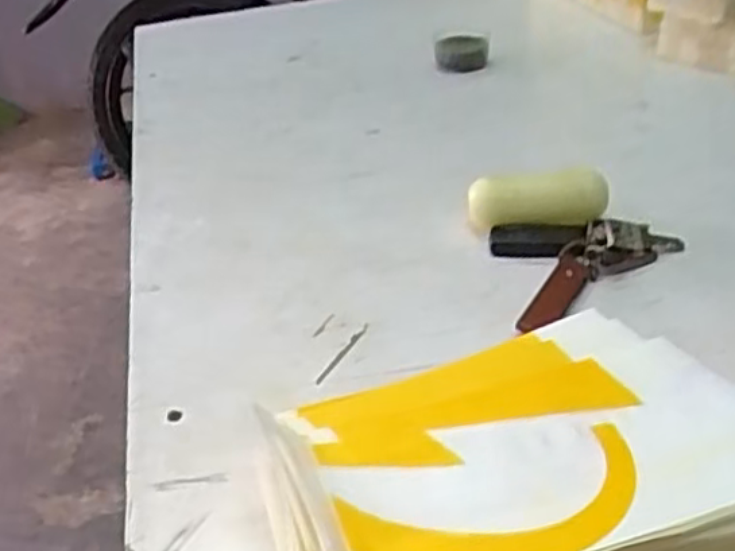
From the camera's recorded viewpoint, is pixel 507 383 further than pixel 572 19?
No

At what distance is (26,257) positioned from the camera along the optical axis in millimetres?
2207

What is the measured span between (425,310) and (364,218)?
5.48 inches

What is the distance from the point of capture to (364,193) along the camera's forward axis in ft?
2.374

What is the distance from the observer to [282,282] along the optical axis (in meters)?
0.616

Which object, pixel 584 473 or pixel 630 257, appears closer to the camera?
pixel 584 473

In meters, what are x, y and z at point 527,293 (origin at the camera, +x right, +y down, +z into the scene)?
(0.105, 0.011, 0.562)

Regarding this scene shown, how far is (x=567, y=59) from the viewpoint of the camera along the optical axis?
3.503 ft

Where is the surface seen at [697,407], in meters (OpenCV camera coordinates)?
(0.137, 0.055, 0.357)

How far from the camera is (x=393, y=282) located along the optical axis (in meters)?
0.598

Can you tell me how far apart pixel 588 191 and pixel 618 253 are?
6.2 cm

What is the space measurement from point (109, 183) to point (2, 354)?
2.273ft

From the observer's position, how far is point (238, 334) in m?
0.566

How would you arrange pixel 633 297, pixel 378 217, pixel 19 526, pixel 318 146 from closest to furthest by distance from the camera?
pixel 633 297
pixel 378 217
pixel 318 146
pixel 19 526

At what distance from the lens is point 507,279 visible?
0.587 metres

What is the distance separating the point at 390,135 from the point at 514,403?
0.468 metres

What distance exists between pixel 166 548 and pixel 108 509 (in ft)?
3.448

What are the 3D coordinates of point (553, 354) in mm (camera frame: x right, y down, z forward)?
(91, 39, 419)

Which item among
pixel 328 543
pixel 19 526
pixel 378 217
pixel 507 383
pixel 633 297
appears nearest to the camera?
pixel 328 543

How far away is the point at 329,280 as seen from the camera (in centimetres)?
60.4

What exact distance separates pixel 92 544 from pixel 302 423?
107.2 cm

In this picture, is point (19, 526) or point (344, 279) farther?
point (19, 526)

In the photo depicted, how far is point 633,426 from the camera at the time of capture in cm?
35.1
